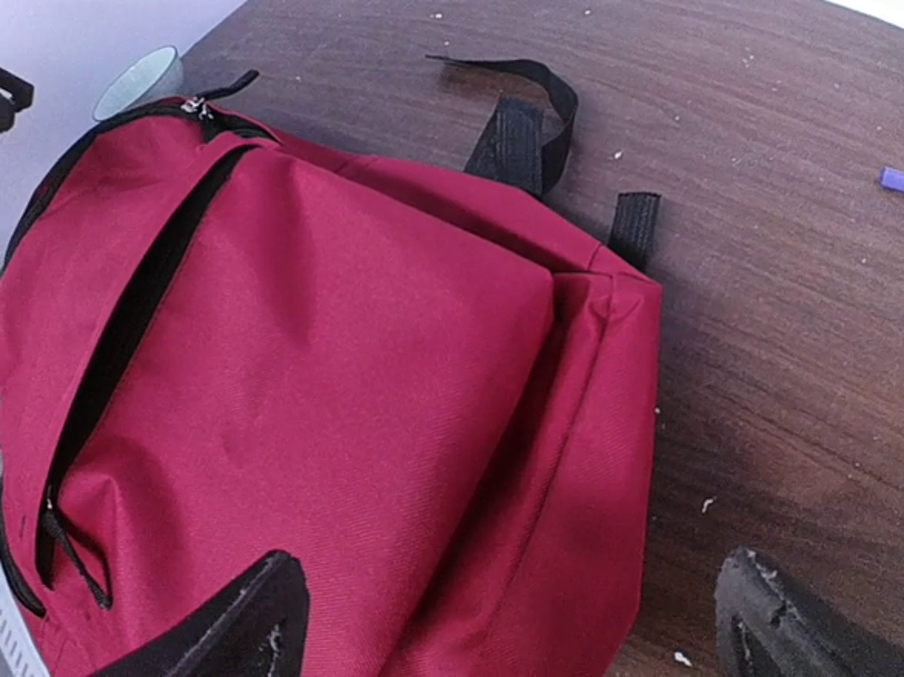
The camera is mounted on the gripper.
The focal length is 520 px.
<question>Held up as a printed transparency and seen from its printed side, which side of the strap at (524, 116) would the dark slit at (147, 308) be on, right or left?</question>
<answer>left</answer>
<question>Suppose the robot picks up the dark slit at (147, 308), then the strap at (524, 116). Which way does its hand move between the picks, left or right?</question>
<answer>right</answer>
<question>Suppose a haze effect is added that grows stronger toward the top of the picture; which of the strap at (524, 116) or the dark slit at (147, 308) looks hazier?</question>
<answer>the strap</answer>
